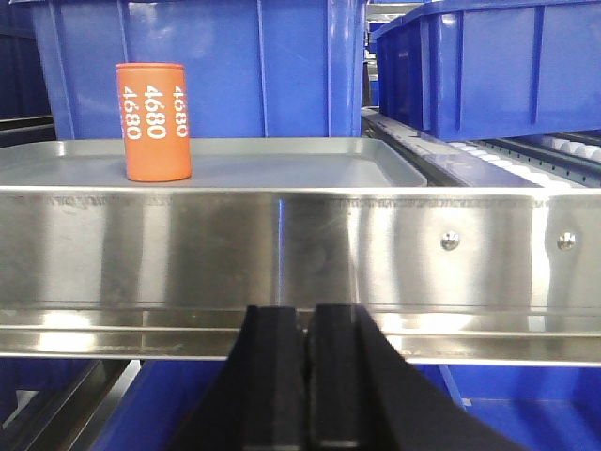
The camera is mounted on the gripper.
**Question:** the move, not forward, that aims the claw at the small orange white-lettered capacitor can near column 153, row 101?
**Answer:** Left 9.7 cm and up 2.6 cm.

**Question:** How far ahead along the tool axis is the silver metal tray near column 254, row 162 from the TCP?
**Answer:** 31.7 cm.

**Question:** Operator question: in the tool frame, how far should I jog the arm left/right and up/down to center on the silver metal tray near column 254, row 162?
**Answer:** Left 3.9 cm and down 4.2 cm.

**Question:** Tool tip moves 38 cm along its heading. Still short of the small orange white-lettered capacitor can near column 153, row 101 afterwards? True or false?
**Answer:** False.

